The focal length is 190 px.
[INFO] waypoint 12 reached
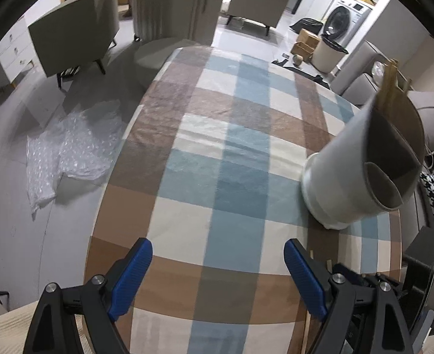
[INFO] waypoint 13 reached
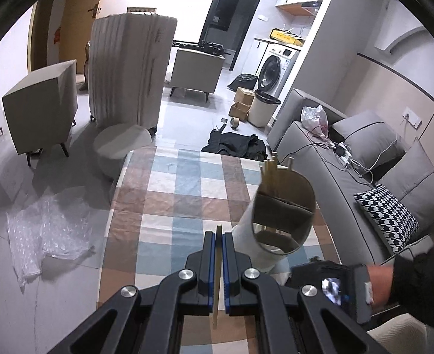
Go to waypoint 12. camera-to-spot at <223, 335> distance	14.6 cm
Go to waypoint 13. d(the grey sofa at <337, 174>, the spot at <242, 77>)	186.8 cm
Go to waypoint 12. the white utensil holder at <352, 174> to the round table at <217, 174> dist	15.1 cm
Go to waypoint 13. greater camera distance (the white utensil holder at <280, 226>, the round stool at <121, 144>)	The round stool
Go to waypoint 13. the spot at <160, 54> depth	72.7 cm
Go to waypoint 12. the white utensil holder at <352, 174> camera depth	14.5 cm
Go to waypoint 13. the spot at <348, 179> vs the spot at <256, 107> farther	The spot at <256, 107>
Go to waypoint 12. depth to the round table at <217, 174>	22.1 cm
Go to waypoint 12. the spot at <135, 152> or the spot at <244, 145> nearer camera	The spot at <135, 152>
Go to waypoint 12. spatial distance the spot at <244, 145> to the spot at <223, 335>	23.5 cm
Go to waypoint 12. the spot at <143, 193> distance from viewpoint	19.4 cm
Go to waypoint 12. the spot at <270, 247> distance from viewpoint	19.7 cm
